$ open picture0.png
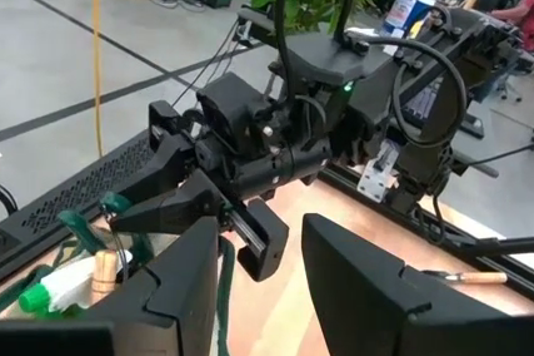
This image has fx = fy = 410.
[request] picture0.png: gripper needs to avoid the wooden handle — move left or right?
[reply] Right
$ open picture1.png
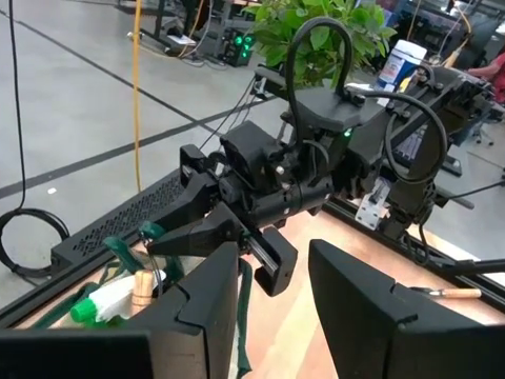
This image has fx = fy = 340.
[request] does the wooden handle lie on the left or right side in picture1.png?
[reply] Left
